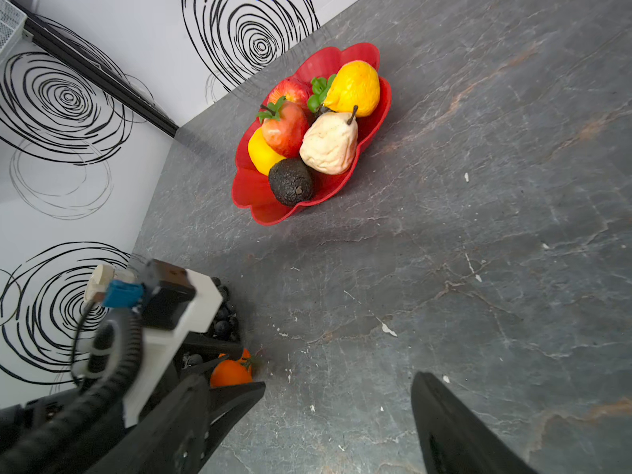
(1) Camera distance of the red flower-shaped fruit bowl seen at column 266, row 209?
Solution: 34.6 cm
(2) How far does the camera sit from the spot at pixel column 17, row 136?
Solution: 58.5 cm
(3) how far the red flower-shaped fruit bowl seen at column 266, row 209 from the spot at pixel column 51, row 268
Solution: 62.4 cm
